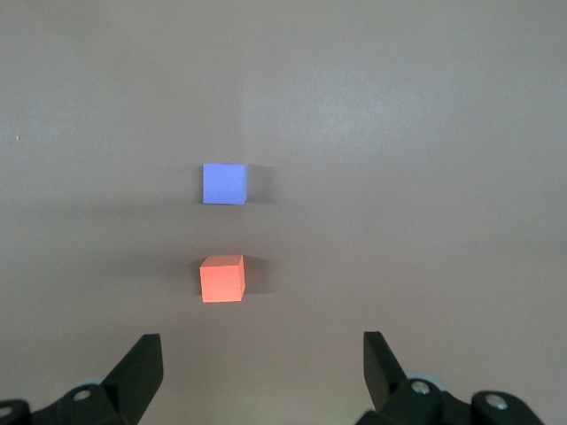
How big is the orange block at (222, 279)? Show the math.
Actual span ≈ 7.3 cm
Edges: (221, 256), (223, 301)
Apparent span = √((223 - 221)² + (301 - 256)²) = 45 px
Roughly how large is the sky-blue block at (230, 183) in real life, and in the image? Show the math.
Actual span ≈ 6.5 cm
Edges: (203, 183), (246, 183)
Apparent span = 246 - 203 = 43 px
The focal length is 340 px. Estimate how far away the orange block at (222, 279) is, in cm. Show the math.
Distance = focal length · actual span / apparent span = 340 · 7.3 / 45 = 55.2 cm
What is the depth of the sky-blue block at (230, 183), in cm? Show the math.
Distance = focal length · actual span / apparent span = 340 · 6.5 / 43 = 51.4 cm
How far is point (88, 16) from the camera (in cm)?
52.4
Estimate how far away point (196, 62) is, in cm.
53.7
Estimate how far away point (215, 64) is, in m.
0.537
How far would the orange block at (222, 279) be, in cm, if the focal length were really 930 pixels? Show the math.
Distance = focal length · actual span / apparent span = 930 · 7.3 / 45 = 150.9 cm
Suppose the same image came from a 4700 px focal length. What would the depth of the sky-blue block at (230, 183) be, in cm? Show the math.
Distance = focal length · actual span / apparent span = 4700 · 6.5 / 43 = 710.5 cm
